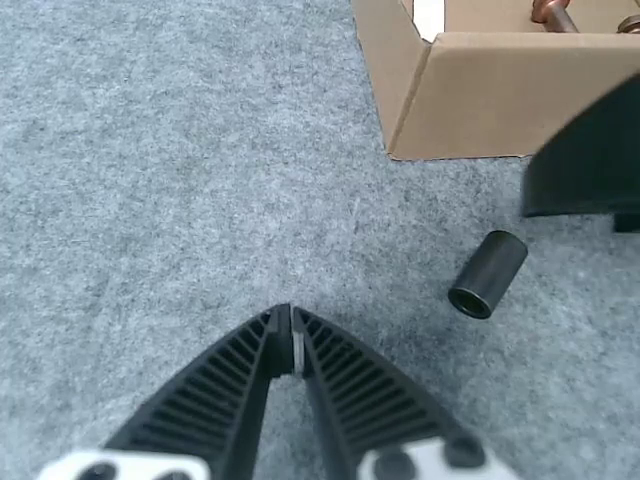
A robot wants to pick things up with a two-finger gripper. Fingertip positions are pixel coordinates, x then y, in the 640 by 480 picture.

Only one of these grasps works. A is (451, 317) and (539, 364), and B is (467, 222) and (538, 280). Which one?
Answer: B

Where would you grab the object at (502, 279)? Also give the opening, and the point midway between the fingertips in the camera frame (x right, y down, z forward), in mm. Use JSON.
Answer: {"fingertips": [[442, 246], [526, 306]], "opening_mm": 41, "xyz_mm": [69, 15, 189]}

